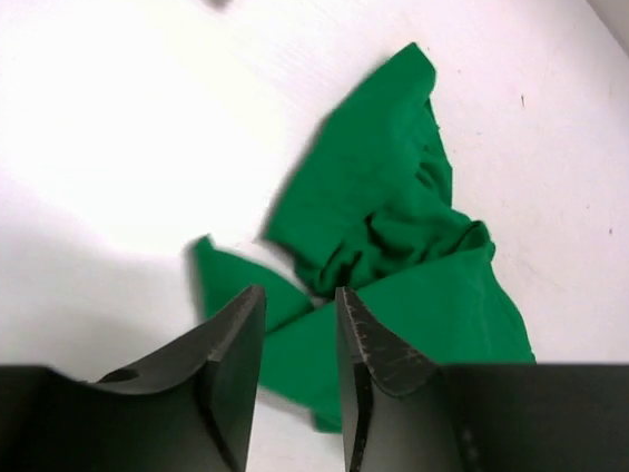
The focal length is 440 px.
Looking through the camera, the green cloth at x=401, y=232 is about 11.6in away.
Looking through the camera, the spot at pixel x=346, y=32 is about 12.1in away.
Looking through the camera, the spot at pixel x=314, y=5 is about 11.6in away.
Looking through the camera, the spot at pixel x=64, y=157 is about 8.4in away.
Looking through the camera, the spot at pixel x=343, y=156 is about 11.0in away.
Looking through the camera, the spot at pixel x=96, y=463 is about 1.6in away.
